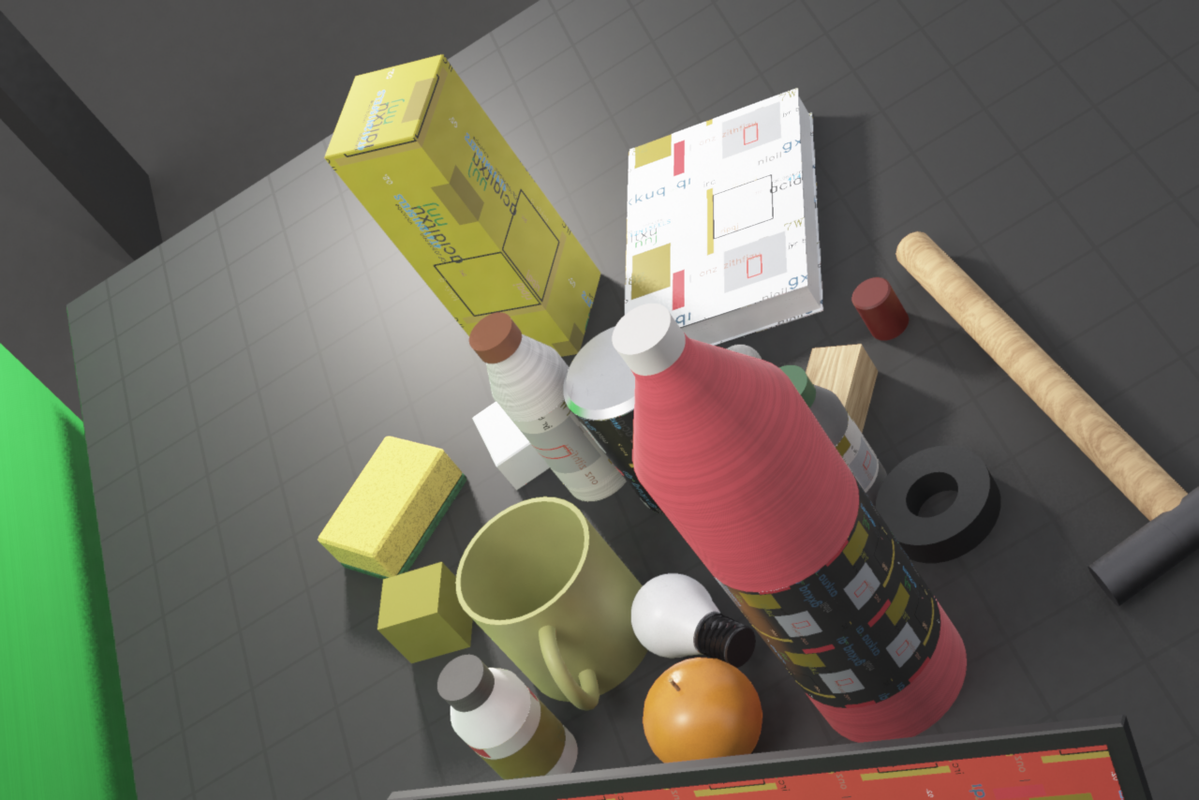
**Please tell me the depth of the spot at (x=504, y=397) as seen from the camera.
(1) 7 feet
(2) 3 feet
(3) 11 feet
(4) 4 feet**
(4) 4 feet

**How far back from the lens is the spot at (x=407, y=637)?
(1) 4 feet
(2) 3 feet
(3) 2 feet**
(1) 4 feet

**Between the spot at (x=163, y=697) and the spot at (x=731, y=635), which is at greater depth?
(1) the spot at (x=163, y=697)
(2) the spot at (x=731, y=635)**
(1) the spot at (x=163, y=697)

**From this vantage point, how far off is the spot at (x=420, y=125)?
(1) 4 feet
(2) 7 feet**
(1) 4 feet

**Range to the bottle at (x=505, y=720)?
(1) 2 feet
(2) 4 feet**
(2) 4 feet

